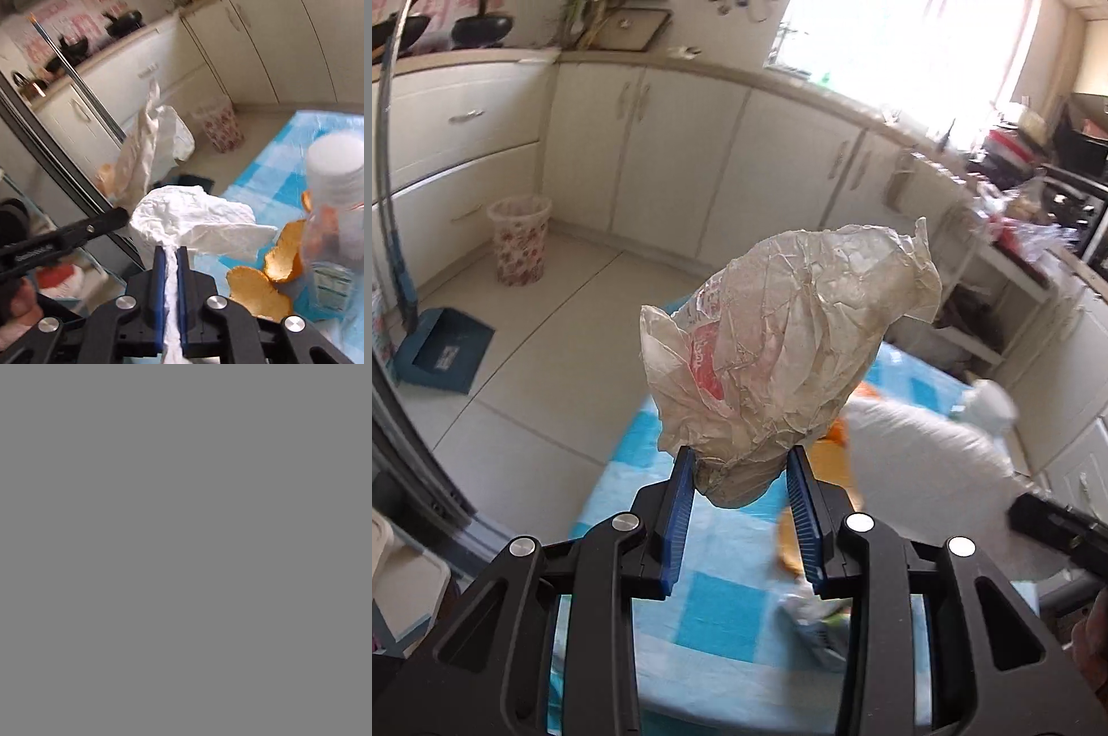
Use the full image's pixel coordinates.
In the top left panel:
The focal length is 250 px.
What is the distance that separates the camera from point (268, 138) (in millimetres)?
1211

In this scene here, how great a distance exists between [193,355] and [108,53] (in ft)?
4.292

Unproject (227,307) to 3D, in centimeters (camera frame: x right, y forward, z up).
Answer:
(1.6, 7.7, -4.3)

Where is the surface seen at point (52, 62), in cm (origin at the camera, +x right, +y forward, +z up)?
(-70.2, 111.5, 66.9)

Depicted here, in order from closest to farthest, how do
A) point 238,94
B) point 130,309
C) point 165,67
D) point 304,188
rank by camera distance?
1. point 130,309
2. point 304,188
3. point 165,67
4. point 238,94

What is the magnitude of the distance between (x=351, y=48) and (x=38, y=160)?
117.6 cm

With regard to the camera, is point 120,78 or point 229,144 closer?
point 120,78

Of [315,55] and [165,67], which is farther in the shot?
[165,67]

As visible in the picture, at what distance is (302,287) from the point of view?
20.7 centimetres

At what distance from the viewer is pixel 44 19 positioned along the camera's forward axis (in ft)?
4.128

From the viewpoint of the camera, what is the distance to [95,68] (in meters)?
1.080

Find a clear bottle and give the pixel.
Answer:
(336, 223)

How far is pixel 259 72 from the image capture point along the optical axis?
47.82 inches

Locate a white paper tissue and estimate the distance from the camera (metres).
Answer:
[191,223], 0.147 metres

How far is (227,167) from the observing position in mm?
1216

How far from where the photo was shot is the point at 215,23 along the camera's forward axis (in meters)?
1.141

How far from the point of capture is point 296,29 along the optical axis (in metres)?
0.865

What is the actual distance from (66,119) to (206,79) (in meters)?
0.877

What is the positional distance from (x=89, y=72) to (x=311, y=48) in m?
1.051
